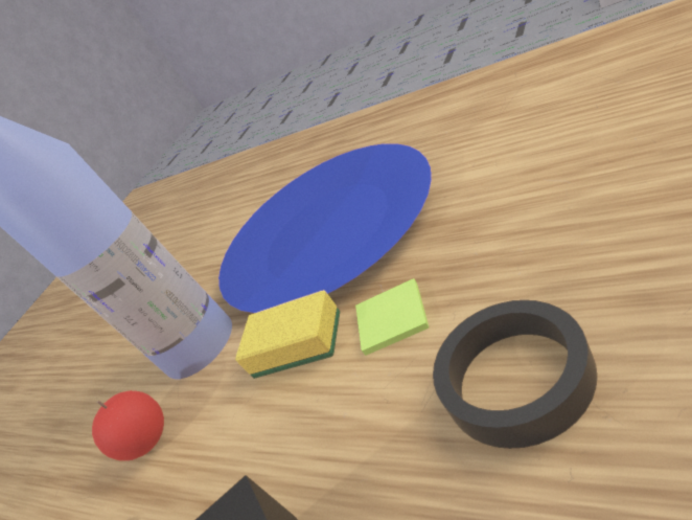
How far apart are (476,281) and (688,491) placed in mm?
214

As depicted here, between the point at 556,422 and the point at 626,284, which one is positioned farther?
the point at 626,284

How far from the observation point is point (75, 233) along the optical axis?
0.462 meters

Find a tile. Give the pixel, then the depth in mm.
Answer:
[391, 317], 462 mm

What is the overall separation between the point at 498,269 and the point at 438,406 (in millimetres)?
130

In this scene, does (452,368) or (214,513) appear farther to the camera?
(452,368)

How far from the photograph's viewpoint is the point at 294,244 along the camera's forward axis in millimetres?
641

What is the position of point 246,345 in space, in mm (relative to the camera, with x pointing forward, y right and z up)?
(495, -89, -77)

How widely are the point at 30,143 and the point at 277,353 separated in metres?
0.261

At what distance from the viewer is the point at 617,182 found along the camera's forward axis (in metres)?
0.456

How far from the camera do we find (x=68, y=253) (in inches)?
18.39

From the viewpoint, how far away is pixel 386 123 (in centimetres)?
76.4

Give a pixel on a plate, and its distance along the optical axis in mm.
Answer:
[325, 226], 635 mm

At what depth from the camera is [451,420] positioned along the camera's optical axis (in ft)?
1.211

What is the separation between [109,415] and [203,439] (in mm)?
83

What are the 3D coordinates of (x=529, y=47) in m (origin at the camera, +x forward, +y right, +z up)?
(2.232, 0.724, 0.837)

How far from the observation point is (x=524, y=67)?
68.1 cm

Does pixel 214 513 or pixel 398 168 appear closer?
pixel 214 513

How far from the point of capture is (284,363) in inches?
19.09

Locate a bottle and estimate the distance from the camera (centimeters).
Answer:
(86, 236), 46.7 centimeters
